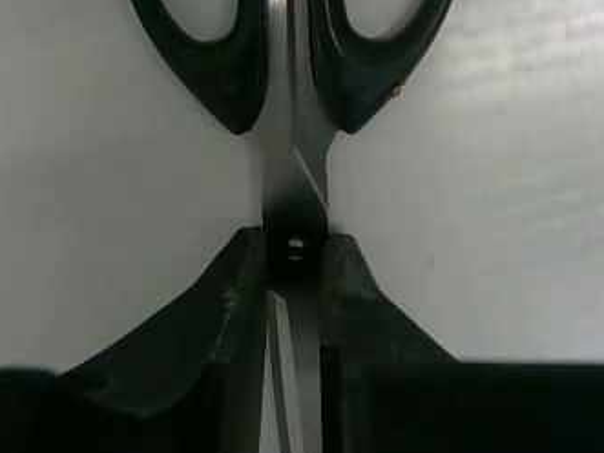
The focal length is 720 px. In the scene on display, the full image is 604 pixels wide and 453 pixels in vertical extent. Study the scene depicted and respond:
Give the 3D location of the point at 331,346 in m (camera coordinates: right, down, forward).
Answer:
(0.004, 0.014, 0.088)

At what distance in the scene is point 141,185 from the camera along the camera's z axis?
0.15 m

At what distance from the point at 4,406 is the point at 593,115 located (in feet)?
0.42

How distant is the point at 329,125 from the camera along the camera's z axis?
140mm

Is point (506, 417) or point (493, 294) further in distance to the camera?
point (493, 294)

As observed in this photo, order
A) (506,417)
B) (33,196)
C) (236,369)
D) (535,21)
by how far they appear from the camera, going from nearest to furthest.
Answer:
1. (506,417)
2. (236,369)
3. (535,21)
4. (33,196)

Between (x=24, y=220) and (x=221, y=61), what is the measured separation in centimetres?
5.9

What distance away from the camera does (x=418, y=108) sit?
0.461ft

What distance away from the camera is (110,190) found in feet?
0.50

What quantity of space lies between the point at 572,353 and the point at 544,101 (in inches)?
2.15

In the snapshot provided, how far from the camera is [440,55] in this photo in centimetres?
13.7

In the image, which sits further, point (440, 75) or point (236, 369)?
point (440, 75)

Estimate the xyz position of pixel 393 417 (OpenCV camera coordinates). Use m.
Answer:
(0.004, 0.009, 0.034)

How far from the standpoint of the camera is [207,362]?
82 mm

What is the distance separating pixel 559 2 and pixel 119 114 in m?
0.09

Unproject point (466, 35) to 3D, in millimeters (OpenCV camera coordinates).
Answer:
(32, -37, 136)

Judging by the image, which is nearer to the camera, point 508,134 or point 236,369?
point 236,369

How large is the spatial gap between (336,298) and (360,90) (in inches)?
1.75

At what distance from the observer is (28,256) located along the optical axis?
0.16m

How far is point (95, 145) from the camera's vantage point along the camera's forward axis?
0.489 feet

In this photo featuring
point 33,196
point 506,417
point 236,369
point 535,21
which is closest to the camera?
point 506,417

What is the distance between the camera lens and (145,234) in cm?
15.4

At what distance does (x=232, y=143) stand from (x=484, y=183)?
0.05 metres
